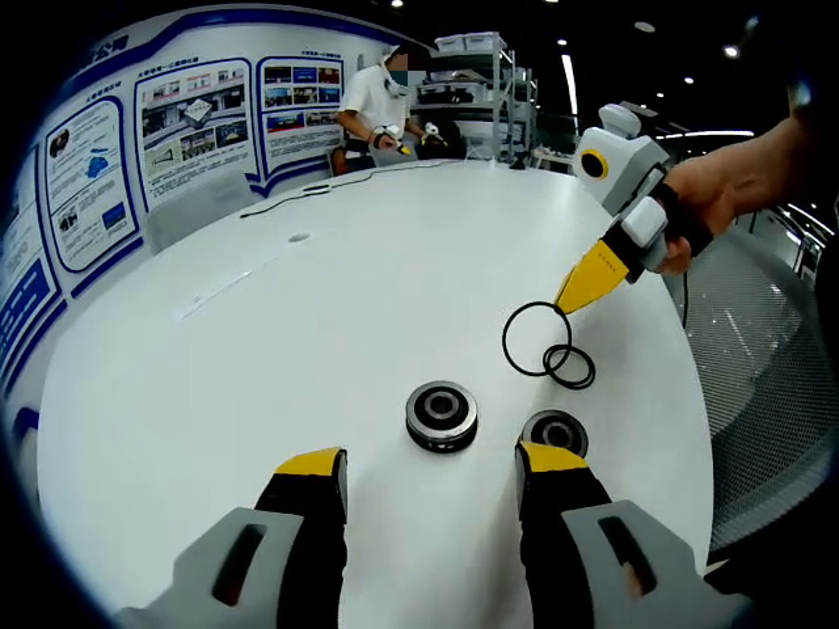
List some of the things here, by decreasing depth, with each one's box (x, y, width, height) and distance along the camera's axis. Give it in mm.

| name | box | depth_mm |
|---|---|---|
| plastic storage bin | [514, 101, 18, 21] | 2564 |
| plastic storage bin | [455, 121, 69, 23] | 2159 |
| plastic storage bin | [418, 81, 70, 23] | 1851 |
| round metal bearing | [406, 381, 71, 72] | 149 |
| round metal bearing | [520, 409, 69, 48] | 138 |

